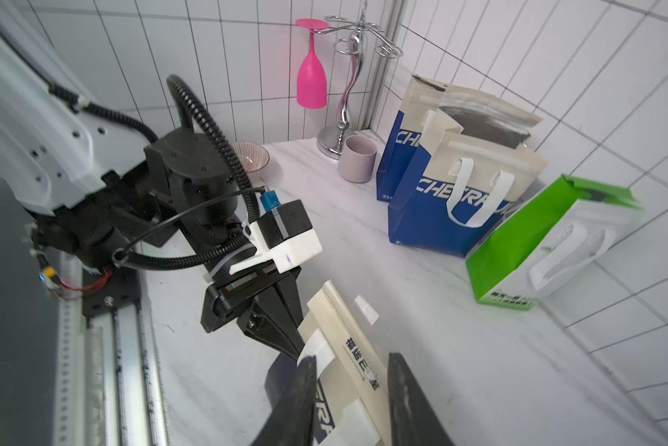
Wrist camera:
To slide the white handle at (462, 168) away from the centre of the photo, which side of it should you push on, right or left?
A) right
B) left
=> B
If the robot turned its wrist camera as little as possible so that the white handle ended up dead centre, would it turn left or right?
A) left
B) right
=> B
